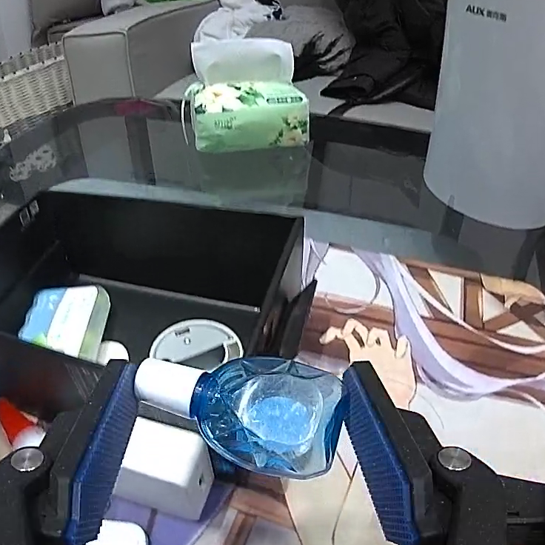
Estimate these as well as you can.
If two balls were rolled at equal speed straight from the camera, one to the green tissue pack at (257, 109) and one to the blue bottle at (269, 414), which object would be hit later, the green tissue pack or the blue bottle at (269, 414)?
The green tissue pack
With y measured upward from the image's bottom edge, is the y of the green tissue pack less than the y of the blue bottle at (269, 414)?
No
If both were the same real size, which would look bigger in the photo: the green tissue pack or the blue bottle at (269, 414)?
The blue bottle
